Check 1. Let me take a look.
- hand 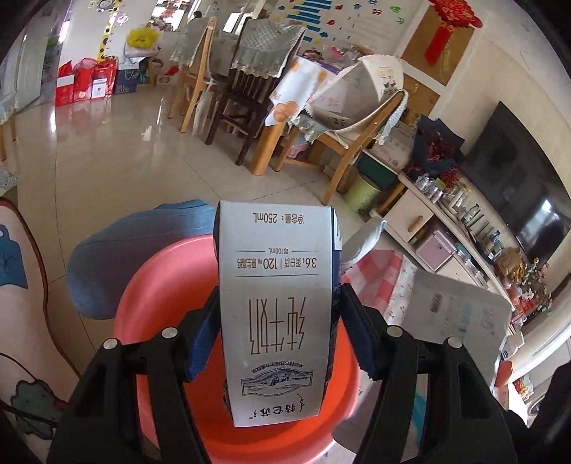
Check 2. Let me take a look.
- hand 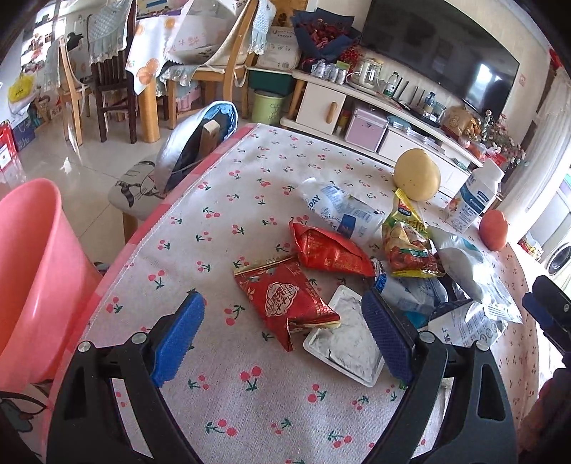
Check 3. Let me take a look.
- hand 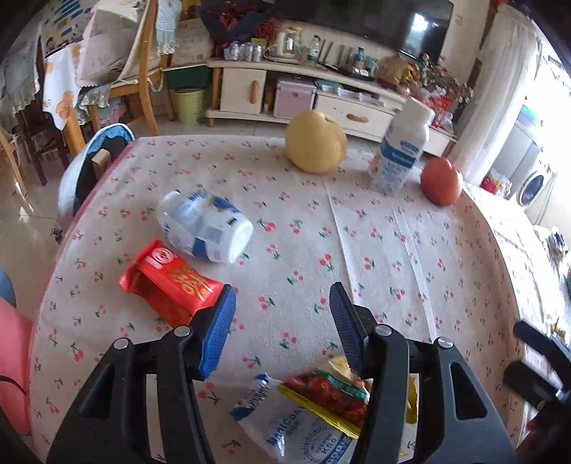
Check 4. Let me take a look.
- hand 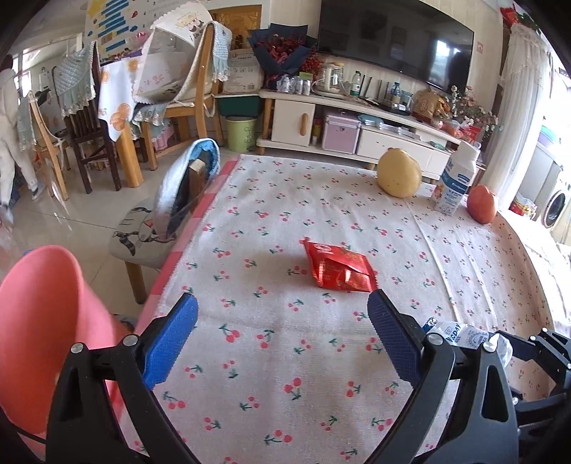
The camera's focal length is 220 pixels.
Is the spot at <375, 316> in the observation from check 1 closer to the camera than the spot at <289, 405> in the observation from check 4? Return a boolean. true
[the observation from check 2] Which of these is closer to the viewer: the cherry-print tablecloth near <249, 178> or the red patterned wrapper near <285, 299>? the red patterned wrapper
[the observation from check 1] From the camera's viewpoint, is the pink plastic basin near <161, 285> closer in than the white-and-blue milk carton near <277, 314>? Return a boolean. false
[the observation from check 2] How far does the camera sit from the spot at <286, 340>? 5.0 inches
